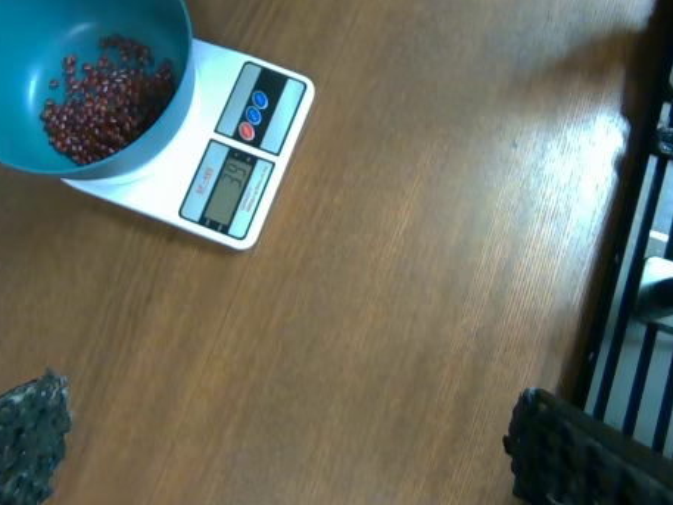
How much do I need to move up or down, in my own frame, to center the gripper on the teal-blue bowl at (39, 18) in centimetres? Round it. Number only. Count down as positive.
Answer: -7
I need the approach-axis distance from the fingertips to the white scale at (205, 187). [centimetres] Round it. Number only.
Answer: 28
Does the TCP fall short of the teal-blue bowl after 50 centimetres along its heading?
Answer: no
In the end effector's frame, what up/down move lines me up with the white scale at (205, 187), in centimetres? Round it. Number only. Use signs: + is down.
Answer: 6
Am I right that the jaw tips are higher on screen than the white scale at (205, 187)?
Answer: no
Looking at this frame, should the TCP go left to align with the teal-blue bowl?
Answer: yes
